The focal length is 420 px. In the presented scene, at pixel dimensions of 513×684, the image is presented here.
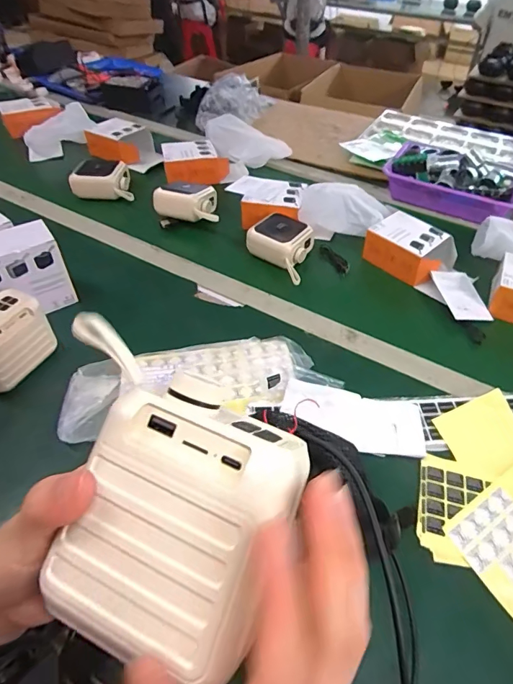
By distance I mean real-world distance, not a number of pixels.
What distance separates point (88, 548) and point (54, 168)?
1.047 m

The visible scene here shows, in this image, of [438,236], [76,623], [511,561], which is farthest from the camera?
[438,236]

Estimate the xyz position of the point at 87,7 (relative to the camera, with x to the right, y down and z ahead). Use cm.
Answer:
(-75.5, -151.8, 173.5)

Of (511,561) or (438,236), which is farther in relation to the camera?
(438,236)

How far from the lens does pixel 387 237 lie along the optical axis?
664 mm

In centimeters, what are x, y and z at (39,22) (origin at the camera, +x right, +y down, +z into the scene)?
(-104.4, -156.3, 190.6)

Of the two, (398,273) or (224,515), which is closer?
(224,515)

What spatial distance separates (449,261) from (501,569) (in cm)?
45.7

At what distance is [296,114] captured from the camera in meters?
1.218

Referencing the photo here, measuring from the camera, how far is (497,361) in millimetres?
592

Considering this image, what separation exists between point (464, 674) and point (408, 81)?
2157 millimetres

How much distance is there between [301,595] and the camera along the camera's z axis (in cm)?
15.9

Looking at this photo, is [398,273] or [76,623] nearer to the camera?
[76,623]

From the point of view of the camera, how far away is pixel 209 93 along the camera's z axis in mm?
1115

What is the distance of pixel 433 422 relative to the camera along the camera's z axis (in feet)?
1.591

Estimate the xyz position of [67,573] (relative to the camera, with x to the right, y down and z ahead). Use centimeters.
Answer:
(-7.1, 8.6, 19.0)

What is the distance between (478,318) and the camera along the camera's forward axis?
599mm

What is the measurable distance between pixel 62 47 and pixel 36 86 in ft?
0.657

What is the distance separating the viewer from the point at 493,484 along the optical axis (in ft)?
1.442

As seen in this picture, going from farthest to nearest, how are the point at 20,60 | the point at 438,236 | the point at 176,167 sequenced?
the point at 20,60
the point at 176,167
the point at 438,236

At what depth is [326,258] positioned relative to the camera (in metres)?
0.745

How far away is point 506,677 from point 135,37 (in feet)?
8.018

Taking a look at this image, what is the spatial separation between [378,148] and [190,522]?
3.329 feet
